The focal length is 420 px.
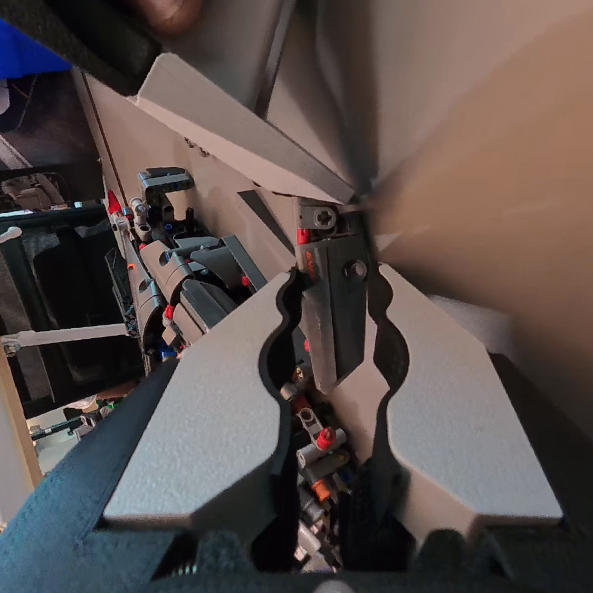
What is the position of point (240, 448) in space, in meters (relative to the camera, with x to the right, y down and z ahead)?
(-0.009, 0.026, 0.073)

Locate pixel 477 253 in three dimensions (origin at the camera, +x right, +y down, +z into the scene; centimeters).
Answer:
(5.0, -1.2, 11.2)

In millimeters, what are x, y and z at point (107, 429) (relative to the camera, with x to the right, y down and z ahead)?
(-33, 24, 79)

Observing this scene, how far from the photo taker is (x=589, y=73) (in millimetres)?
79

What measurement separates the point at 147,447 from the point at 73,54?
88mm

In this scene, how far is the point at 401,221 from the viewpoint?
13.5cm

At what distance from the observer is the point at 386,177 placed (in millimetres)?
135

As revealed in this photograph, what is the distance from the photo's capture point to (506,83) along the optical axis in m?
0.09

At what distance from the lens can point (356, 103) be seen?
138mm

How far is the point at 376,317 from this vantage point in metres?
0.12

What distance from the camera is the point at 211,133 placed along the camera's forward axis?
0.384 ft

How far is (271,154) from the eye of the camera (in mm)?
123

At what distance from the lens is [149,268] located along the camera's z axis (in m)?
0.26
